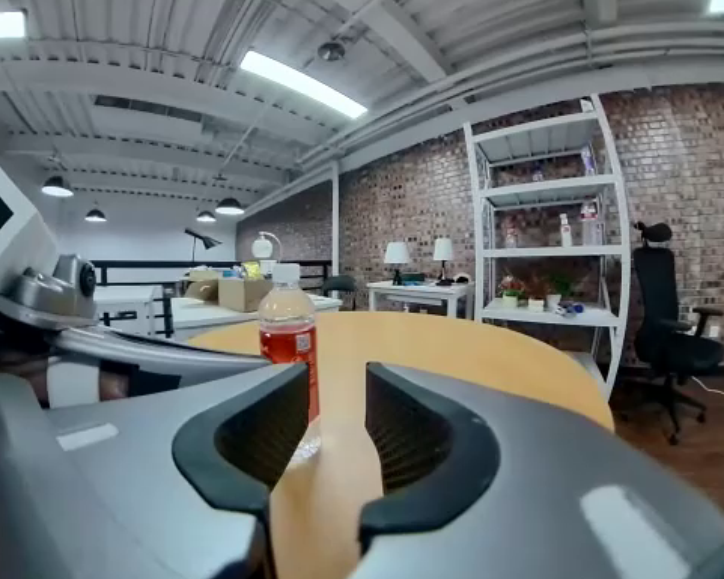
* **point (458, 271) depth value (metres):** 2.25
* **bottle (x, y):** (289, 327)
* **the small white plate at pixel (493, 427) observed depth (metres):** Can't see any small white plate.
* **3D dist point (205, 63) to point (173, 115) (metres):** 0.93
